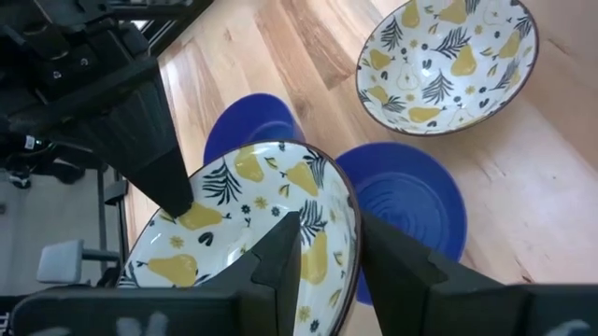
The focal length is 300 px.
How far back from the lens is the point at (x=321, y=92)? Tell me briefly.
About 0.334 m.
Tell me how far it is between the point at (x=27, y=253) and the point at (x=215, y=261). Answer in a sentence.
I get 2.525 m.
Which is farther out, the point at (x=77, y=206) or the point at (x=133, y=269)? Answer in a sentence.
I think the point at (x=77, y=206).
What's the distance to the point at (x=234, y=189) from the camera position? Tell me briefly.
0.167 m from the camera.
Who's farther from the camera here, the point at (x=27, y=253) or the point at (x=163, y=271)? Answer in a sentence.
The point at (x=27, y=253) is more distant.
